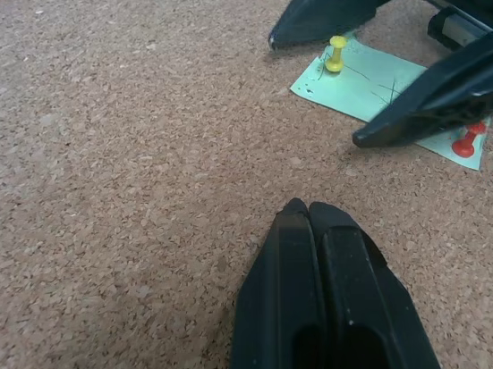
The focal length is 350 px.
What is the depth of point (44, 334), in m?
0.082
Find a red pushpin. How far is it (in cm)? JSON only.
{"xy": [463, 146], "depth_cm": 12.8}
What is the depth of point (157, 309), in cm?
8.8
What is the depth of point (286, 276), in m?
0.065
